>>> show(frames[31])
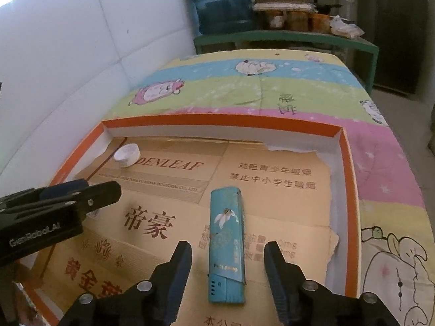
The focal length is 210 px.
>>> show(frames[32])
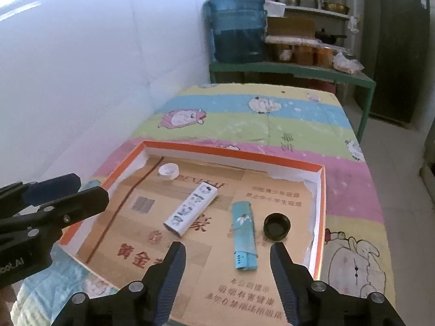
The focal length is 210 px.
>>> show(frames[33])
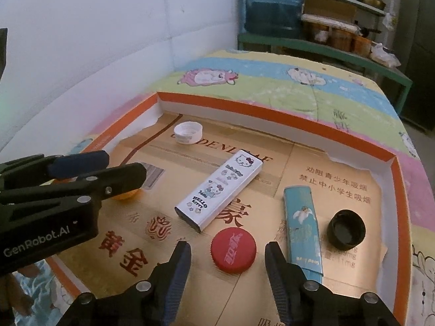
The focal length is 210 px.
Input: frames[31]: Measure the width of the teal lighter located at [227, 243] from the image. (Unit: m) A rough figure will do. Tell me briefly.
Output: 0.02 m or so.
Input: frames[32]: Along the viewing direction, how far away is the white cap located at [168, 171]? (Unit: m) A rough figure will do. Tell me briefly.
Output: That's 0.30 m.
